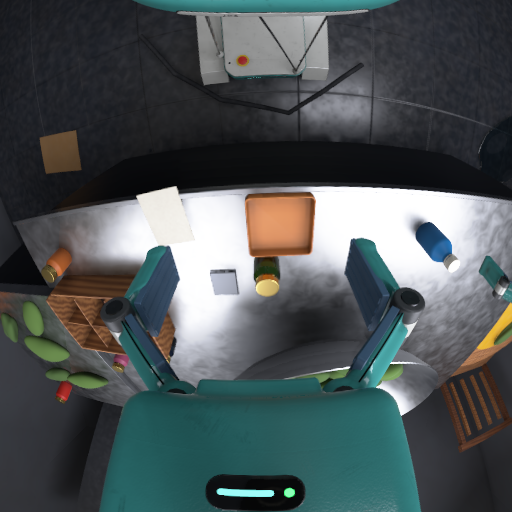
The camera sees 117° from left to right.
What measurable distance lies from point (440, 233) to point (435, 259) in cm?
5.8

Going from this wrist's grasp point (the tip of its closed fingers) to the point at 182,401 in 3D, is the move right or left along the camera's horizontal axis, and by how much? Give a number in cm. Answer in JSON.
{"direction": "left", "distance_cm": 2.0}

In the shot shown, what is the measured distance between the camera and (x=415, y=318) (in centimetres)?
8.4

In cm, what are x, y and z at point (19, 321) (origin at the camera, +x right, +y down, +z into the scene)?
(-103.3, 28.6, 72.2)

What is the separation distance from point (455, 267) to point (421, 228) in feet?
0.407

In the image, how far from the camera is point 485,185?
0.626 m

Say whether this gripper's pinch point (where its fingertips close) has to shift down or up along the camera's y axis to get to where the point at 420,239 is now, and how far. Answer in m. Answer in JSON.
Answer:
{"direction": "up", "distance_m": 0.039}

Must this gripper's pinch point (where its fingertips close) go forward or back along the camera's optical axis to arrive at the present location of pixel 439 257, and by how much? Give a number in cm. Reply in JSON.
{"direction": "forward", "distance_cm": 28.9}

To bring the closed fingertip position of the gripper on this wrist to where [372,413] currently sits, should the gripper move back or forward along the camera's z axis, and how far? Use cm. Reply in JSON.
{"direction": "back", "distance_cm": 9.2}

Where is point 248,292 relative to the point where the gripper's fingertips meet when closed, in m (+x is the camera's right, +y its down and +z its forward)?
(-0.021, 0.088, 0.477)

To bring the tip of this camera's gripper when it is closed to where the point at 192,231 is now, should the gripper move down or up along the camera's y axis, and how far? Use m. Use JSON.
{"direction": "up", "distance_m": 0.053}

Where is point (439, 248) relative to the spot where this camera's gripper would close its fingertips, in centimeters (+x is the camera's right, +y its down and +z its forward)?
(37.6, -1.7, 28.6)

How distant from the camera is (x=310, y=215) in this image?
1.581 ft

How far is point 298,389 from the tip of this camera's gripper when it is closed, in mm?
87

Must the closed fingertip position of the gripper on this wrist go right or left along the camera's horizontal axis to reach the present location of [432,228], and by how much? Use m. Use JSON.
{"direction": "right", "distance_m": 0.387}

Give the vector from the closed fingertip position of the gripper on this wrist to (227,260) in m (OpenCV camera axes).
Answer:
(-0.066, 0.008, 0.419)

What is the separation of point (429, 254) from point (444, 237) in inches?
1.99

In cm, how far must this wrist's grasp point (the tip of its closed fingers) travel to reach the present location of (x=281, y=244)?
39.3

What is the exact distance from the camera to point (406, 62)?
798 mm

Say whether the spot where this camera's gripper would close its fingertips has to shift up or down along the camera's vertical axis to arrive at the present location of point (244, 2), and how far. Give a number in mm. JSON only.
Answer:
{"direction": "up", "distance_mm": 310}
